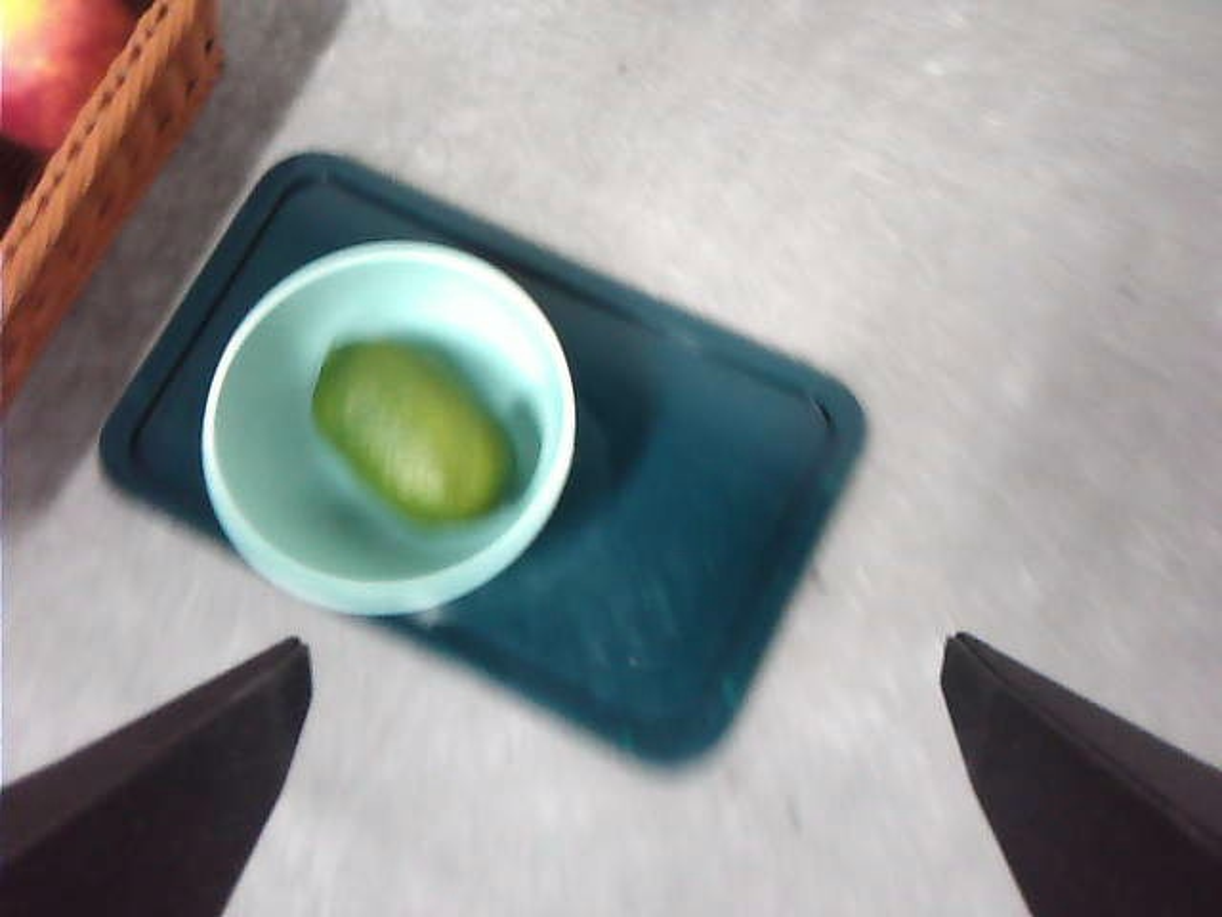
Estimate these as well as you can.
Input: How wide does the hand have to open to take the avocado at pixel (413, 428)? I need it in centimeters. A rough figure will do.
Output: Approx. 5cm
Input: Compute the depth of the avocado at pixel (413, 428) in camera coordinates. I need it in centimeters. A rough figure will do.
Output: Approx. 28cm
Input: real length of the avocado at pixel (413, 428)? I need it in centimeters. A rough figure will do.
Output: Approx. 8cm
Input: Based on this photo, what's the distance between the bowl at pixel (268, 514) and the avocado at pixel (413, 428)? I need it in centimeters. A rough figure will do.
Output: Approx. 6cm
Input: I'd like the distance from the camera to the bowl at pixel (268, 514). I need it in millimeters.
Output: Approx. 284mm
